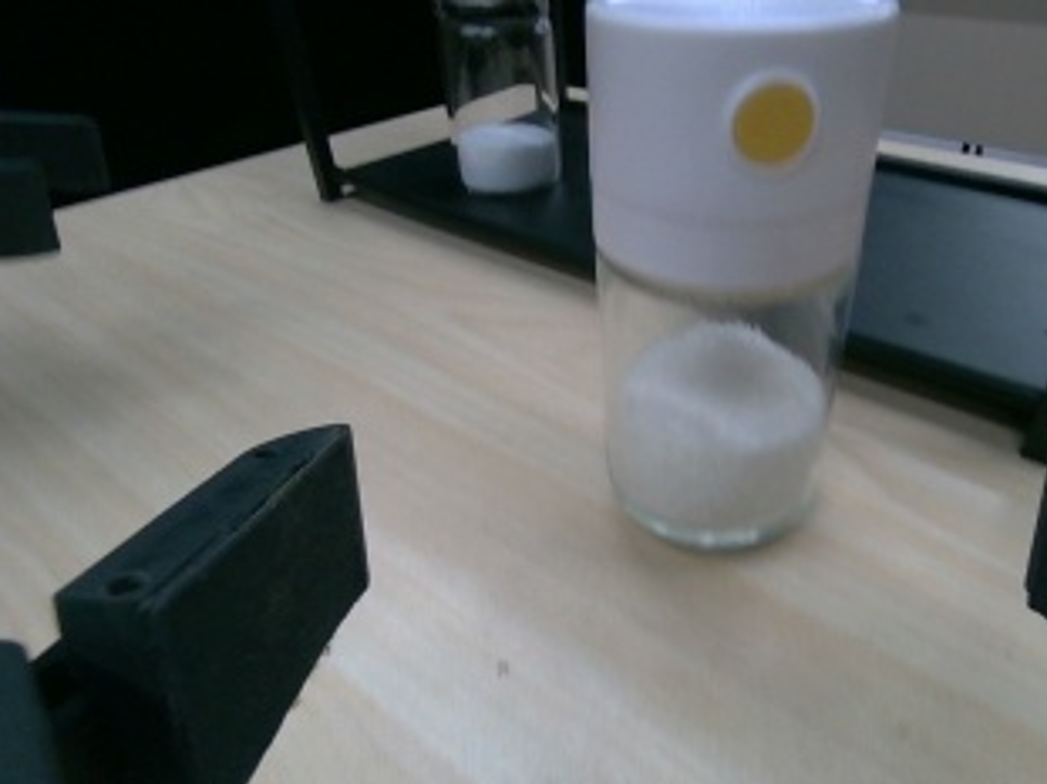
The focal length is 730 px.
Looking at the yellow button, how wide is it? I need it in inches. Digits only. 0.5
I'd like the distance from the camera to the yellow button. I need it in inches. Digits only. 5.0
